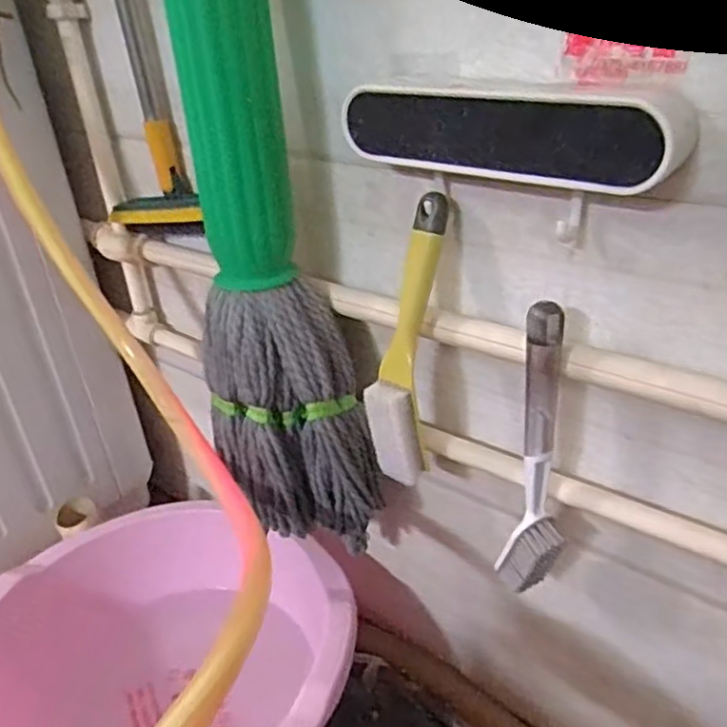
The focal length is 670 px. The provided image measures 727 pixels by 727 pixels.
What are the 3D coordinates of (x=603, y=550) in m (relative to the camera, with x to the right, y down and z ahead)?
(0.198, 0.154, 0.556)

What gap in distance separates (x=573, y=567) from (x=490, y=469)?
11.4 cm

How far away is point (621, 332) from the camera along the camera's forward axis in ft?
1.46

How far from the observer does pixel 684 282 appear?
0.41 metres

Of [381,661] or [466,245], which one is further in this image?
[381,661]

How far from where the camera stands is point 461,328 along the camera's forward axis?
507mm

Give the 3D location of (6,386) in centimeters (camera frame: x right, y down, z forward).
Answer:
(-41.0, 2.7, 77.3)

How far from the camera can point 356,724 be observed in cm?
74.4

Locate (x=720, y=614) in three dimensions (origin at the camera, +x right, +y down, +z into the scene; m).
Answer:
(0.263, 0.185, 0.496)

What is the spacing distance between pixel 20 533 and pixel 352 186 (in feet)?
1.99

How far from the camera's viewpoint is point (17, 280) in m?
0.73

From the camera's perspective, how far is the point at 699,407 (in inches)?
16.16

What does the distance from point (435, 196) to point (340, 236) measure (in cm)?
13.5

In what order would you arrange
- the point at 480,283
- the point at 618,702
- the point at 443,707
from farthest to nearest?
the point at 443,707
the point at 618,702
the point at 480,283

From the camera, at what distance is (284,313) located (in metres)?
0.55

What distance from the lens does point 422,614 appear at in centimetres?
77.0

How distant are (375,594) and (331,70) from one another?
1.868 ft

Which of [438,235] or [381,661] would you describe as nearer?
[438,235]

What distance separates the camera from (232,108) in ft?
1.59

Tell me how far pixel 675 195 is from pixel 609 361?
111 millimetres

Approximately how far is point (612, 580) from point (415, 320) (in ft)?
0.90

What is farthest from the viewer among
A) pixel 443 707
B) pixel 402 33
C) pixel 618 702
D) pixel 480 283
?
pixel 443 707
